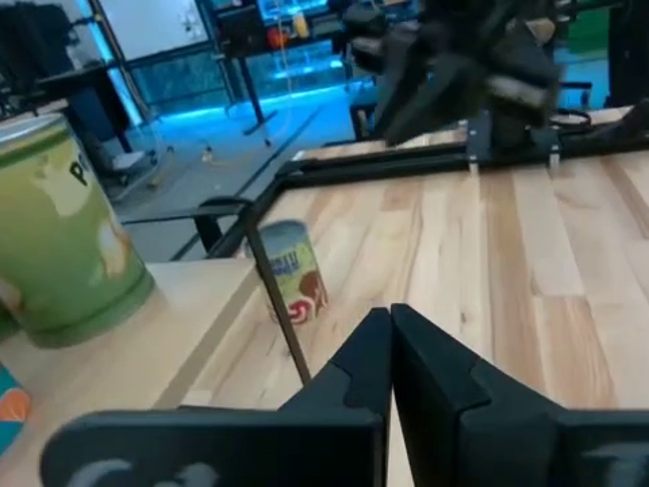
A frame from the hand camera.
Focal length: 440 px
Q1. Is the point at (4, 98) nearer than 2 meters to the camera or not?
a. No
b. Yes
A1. a.

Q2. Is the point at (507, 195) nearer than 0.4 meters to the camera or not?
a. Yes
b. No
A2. b.

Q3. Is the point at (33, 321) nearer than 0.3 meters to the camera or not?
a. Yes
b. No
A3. a.

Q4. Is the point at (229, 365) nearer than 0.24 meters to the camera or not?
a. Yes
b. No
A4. b.

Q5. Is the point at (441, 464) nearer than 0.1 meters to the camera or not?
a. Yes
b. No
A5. a.

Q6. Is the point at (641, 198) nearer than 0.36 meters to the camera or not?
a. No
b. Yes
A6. a.

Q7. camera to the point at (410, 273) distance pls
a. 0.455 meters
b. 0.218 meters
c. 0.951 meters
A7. a.

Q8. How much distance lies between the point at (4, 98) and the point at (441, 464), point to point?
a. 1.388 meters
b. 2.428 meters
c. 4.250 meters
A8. c.

